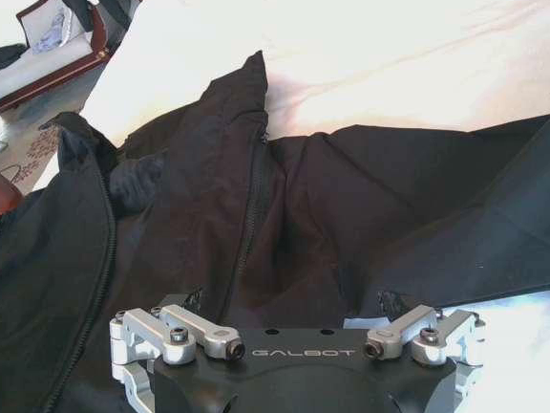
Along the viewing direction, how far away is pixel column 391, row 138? That's 38.6 cm.
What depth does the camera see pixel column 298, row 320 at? It's roughly 26.8 cm from the lens.
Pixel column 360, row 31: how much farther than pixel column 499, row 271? It's 32.7 cm deeper.
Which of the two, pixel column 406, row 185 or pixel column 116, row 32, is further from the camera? Pixel column 116, row 32 is the farther one.
